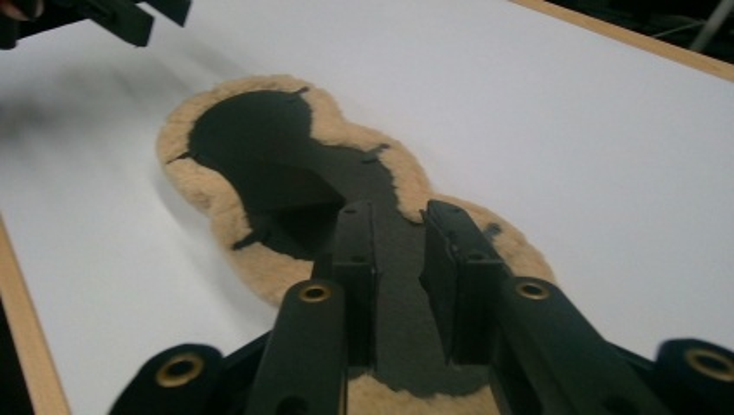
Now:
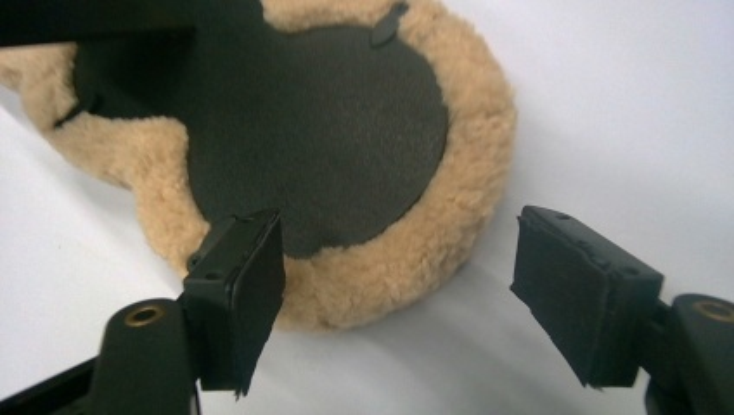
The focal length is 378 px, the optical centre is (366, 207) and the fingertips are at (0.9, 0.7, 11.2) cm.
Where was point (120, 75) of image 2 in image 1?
[287, 220]
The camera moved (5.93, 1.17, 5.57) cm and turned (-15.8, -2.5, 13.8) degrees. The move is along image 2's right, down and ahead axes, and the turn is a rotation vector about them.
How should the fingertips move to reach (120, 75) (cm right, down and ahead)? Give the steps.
Match in image 1: (287, 220)
Lens distortion: small
Without the rotation = (287, 220) rotated by (15.8, 2.5, -13.8) degrees = (295, 132)
Shift in x = 295 - 120 = 175 px
Pixels from centre = 295 - 366 = -71 px
Depth = (focal length × move right - pixels from centre × move ahead) / shift = (378 × 5.93 - (-71) × 5.57) / 175 = (2241.54 - (-395.47)) / 175 = 2637.01 / 175 = 15.1 cm
Right of the camera = (x - centre x) × depth / focal length = (120 - 366) × 15.1 / 378 = -9.8 cm
Down from the camera = (y - centre y) × depth / focal length = (75 - 207) × 15.1 / 378 = -5.3 cm
From the fingertips = (right, down, depth) - fingertips = (-9.8, -5.3, 15.1) - (0.9, 0.7, 11.2) = (-10.7, -6.0, 3.9) cm
If I closed now, would that point be between the fingertips? no
